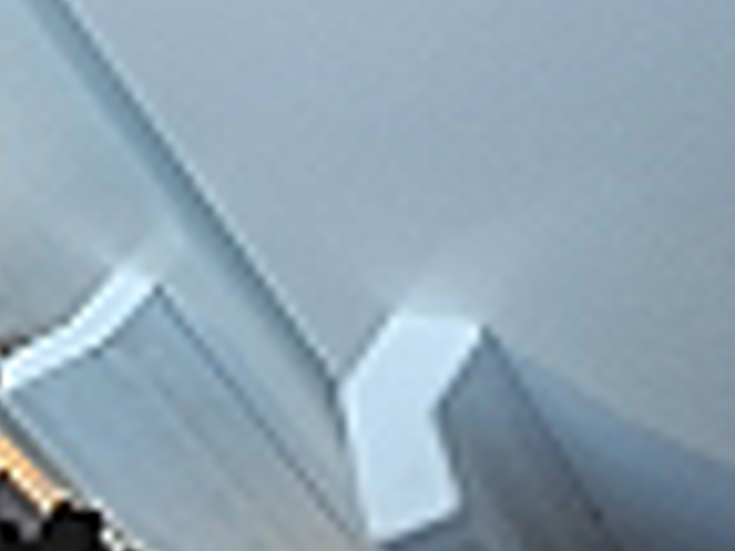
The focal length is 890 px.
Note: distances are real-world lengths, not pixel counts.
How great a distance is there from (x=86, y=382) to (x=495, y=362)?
77 mm

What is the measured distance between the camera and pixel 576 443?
132mm

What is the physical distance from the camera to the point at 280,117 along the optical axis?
0.111 metres

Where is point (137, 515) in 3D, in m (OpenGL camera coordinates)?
(-0.045, -0.047, -0.174)

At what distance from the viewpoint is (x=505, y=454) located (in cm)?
12.2

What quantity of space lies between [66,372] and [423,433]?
0.076 meters

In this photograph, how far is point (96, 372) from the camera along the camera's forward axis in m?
0.159

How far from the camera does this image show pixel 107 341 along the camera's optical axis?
157 mm

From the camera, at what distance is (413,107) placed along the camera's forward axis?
0.098 m

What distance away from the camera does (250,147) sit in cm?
11.9

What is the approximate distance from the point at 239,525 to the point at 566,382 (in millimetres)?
87

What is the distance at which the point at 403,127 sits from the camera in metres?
0.101

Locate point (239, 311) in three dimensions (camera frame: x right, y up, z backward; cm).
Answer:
(-2.2, -0.6, -15.0)

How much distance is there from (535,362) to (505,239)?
0.022 metres

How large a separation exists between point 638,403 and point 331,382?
5.7cm

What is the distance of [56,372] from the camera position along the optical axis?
0.513ft

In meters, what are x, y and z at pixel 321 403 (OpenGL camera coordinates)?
(-0.009, -0.022, -0.161)

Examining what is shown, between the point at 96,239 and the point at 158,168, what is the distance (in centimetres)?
4.2
